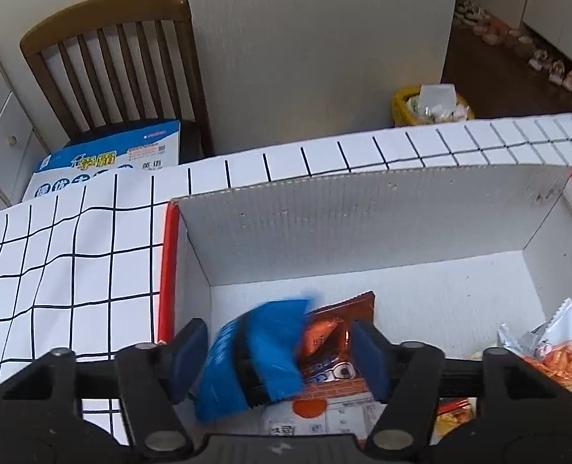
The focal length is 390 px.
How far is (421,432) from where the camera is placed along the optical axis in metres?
0.061

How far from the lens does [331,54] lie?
39.69 inches

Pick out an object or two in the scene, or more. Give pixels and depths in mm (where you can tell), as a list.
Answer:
- blue-and-white box (108, 164)
- blurred blue snack packet (253, 360)
- wooden chair (118, 60): 833 mm

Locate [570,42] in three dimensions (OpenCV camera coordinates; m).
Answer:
(1.591, -1.058, 1.527)

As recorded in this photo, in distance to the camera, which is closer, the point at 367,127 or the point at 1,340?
the point at 1,340

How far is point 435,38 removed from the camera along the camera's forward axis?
3.369 feet

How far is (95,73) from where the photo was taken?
2.753ft

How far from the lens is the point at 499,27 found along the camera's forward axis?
1956 millimetres

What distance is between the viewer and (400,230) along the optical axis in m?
0.257

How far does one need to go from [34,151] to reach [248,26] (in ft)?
2.164

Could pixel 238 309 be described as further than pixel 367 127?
No

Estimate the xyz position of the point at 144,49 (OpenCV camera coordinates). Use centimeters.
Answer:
(-33.1, -43.1, 80.0)

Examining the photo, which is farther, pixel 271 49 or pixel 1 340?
pixel 271 49

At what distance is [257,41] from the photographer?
922 millimetres

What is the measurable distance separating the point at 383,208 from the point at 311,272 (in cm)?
8.0

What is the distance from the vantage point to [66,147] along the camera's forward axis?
89.2 cm

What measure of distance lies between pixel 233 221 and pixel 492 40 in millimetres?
2475

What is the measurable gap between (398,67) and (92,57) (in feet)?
2.883
